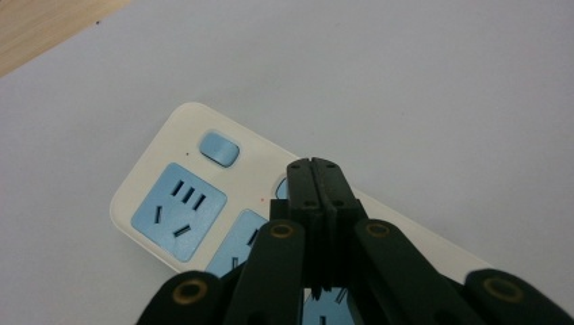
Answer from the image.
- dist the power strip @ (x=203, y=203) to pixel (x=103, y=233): 76 mm
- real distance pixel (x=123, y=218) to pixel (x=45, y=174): 85 mm
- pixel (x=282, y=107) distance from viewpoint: 172 mm
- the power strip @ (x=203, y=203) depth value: 131 mm
